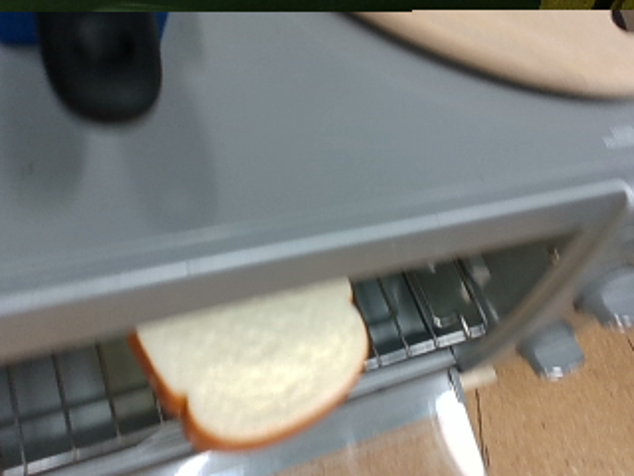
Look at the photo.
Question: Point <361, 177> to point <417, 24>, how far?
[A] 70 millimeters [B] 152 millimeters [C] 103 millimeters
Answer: A

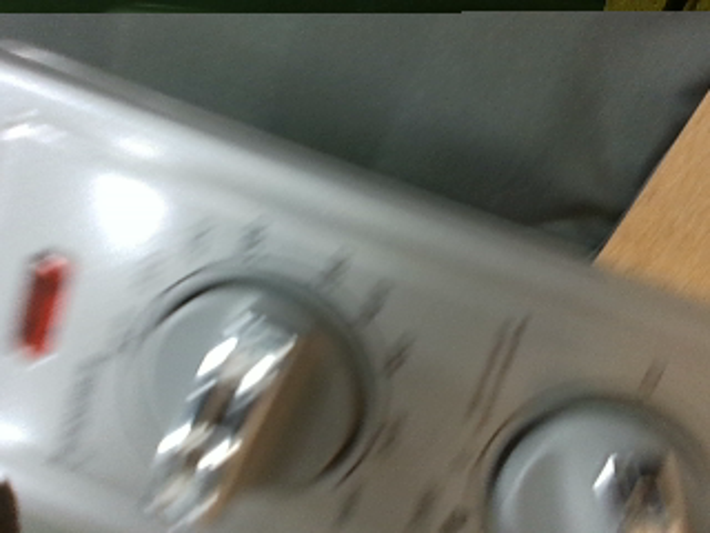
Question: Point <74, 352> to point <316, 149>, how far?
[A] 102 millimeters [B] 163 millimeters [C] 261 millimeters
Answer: C

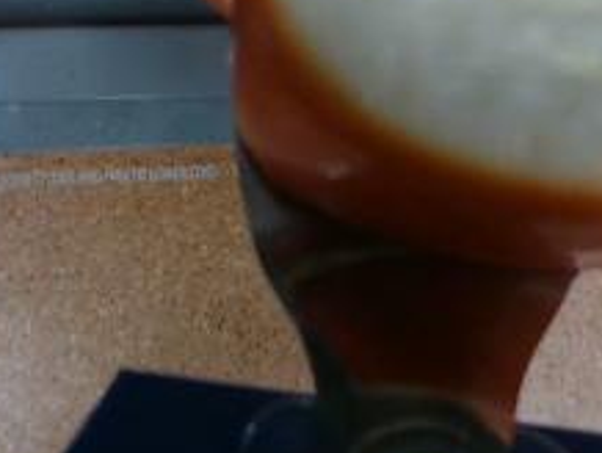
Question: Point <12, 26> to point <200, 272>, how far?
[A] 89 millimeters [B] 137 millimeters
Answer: A

